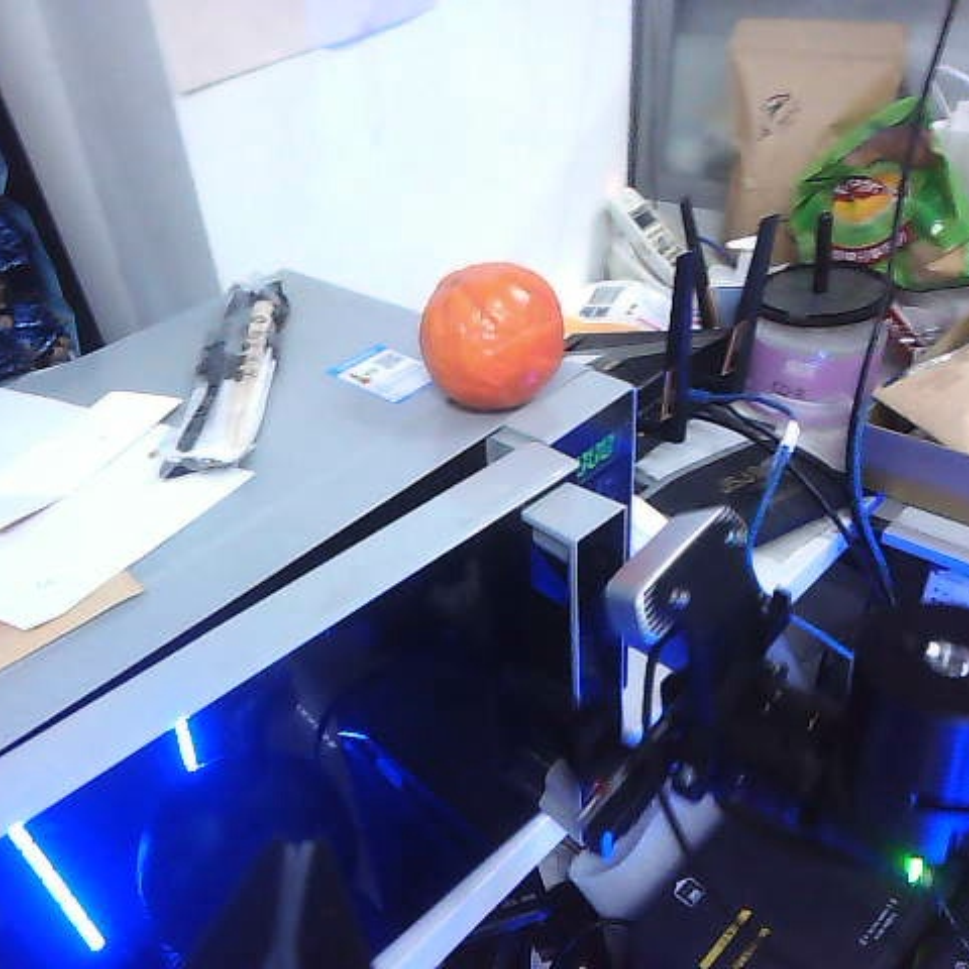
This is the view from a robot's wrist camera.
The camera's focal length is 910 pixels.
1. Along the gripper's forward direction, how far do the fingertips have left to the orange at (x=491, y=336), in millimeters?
About 365 millimeters.
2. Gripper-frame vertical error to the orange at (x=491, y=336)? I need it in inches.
It's 2.9 inches down.
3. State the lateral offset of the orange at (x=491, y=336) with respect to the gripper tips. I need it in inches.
It comes to 2.3 inches right.
